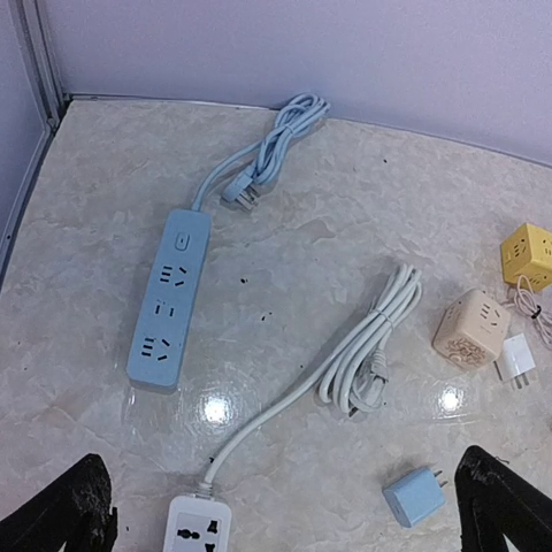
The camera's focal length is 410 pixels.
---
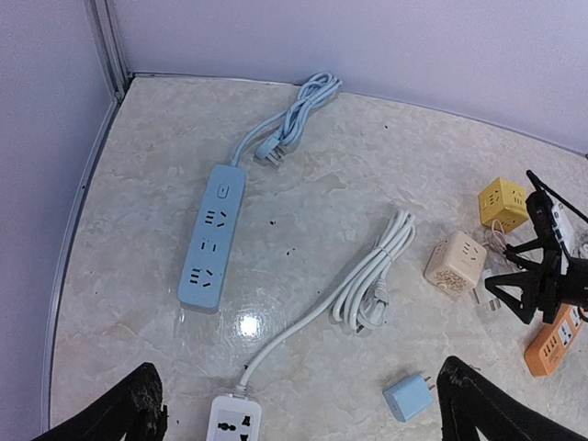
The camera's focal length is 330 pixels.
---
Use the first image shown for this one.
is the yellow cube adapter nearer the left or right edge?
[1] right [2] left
[1]
